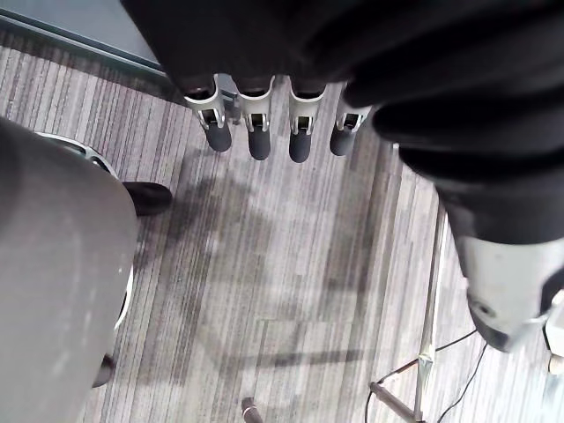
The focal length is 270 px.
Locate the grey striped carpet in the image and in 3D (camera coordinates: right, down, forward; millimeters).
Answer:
(291, 291), at (1, 178, 663)

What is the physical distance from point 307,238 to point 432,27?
0.633 m

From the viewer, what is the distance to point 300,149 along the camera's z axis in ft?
0.564

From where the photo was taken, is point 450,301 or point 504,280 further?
point 450,301

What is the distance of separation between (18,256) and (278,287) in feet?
1.832

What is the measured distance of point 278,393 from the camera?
0.658m

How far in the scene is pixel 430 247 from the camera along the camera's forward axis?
0.854m

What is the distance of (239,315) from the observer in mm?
613

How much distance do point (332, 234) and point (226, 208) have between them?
0.283 m

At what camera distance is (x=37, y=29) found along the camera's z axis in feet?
1.251

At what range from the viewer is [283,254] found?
65.2cm

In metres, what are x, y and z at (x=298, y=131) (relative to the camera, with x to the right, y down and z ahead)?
(0.004, -0.052, 0.159)

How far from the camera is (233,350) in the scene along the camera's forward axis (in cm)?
60.9

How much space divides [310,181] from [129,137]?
0.400m

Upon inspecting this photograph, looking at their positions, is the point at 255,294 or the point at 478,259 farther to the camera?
the point at 255,294

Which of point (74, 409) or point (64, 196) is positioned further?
point (74, 409)

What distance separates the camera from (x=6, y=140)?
0.121 metres

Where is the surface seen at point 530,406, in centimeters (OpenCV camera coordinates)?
(95.2, 74.5, 105.3)
